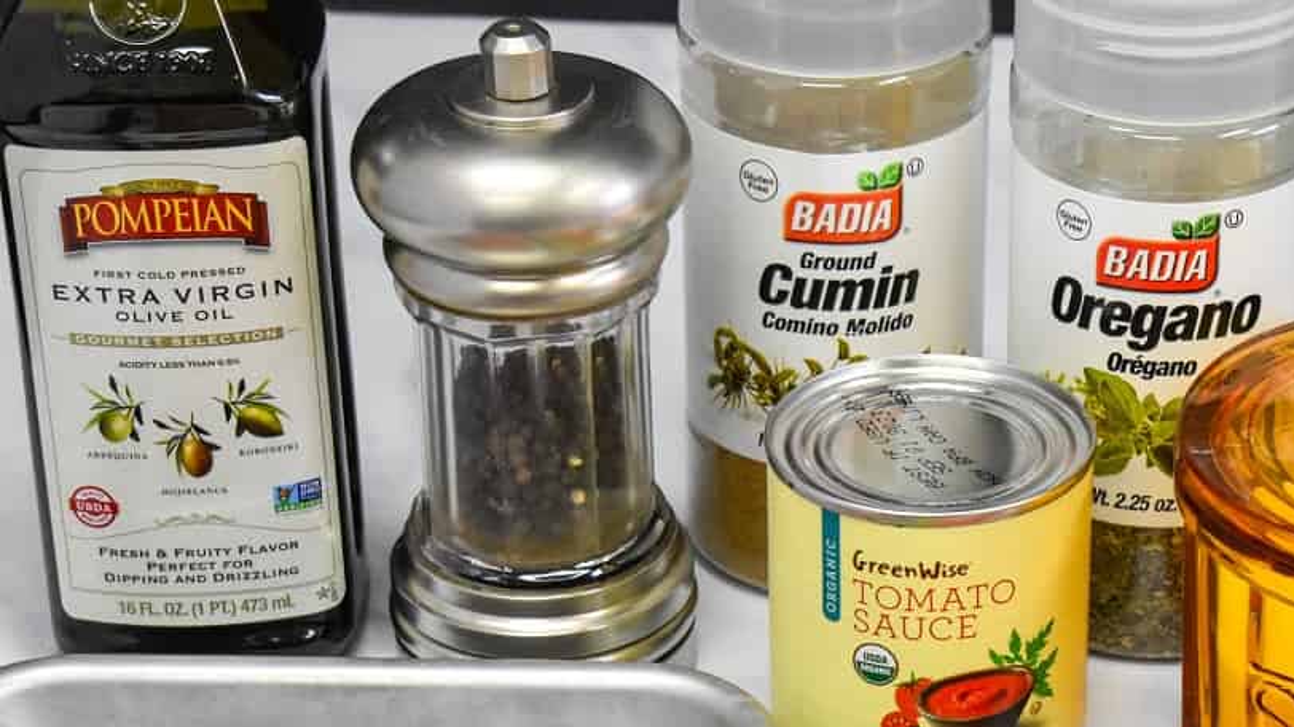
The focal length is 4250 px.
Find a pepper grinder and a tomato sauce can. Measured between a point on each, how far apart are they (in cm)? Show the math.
Pepper grinder: at (529, 351), depth: about 91.7 cm
Tomato sauce can: at (928, 569), depth: about 87.9 cm
Gap across the image: about 9.9 cm
Depth gap = 91.7 - 87.9 = 3.8 cm
Straight-line distance = sqrt(gap across the image^2 + depth gap^2) = sqrt(9.9^2 + 3.8^2) = 10.6 cm
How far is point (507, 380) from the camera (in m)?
0.921
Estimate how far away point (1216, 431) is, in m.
0.892
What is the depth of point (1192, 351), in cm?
93.0
